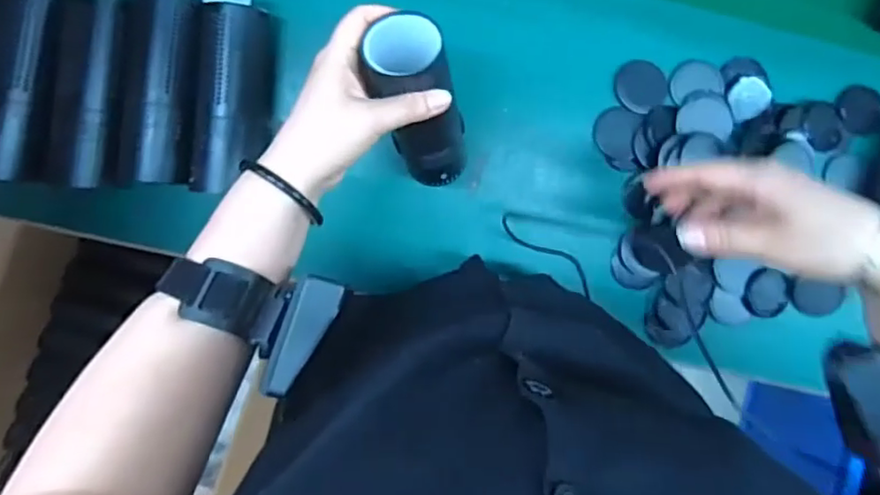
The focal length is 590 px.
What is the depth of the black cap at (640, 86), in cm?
58.7
